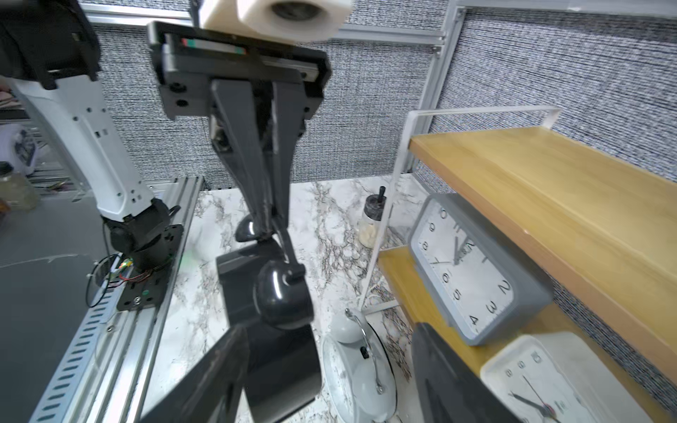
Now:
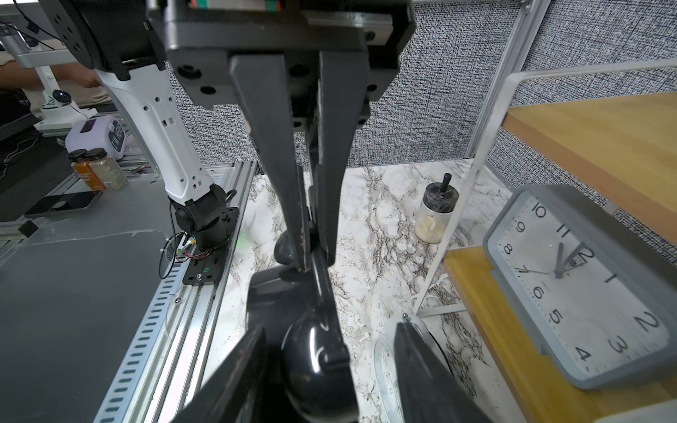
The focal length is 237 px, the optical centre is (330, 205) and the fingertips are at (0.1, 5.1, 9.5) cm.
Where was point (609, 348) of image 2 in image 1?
[487, 311]
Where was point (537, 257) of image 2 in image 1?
[443, 250]
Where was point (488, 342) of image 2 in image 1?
[412, 323]
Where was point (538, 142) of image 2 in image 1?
[430, 162]
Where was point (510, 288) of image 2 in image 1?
[427, 277]
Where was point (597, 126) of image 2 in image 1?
[465, 151]
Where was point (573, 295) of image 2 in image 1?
[465, 276]
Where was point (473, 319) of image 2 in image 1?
[403, 308]
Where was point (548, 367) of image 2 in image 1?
[454, 335]
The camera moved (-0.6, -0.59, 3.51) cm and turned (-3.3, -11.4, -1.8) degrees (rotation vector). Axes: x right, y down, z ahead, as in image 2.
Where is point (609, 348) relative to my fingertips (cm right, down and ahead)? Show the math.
In image 1: (487, 311)
Lens distortion: small
With the camera's turn undone = (487, 311) rotated by (3.3, 11.4, 1.8) degrees = (556, 318)
Parallax in x = 556 - 609 = -53 px
Pixels from centre = 556 - 330 = 226 px
Depth = (focal length * move right - pixels from centre * move ahead) / parallax = (237 * (-0.6) - 226 * 3.51) / (-53) = (-142.2 - 793.26) / (-53) = -935.46 / (-53) = 17.7 cm
Right of the camera: about 20.9 cm
Down from the camera: about 10.1 cm
From the fingertips = (right, down, depth) - fingertips = (20.9, 10.1, 17.7) - (0.1, 5.1, 9.5) = (20.8, 5.0, 8.2) cm
Between the fingers? no
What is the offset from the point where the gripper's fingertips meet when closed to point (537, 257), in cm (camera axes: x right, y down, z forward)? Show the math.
In image 1: (443, 250)
Lens distortion: small
With the camera's turn undone = (443, 250) rotated by (3.3, 11.4, 1.8) degrees = (505, 245)
Parallax in x = 505 - 537 = -32 px
Pixels from centre = 505 - 330 = 175 px
Depth = (focal length * move right - pixels from centre * move ahead) / parallax = (237 * (-0.6) - 175 * 3.51) / (-32) = (-142.2 - 614.25) / (-32) = -756.45 / (-32) = 23.6 cm
Right of the camera: about 20.7 cm
Down from the camera: about 4.8 cm
From the fingertips = (right, down, depth) - fingertips = (20.7, 4.8, 23.6) - (0.1, 5.1, 9.5) = (20.6, -0.3, 14.1) cm
Between the fingers? no
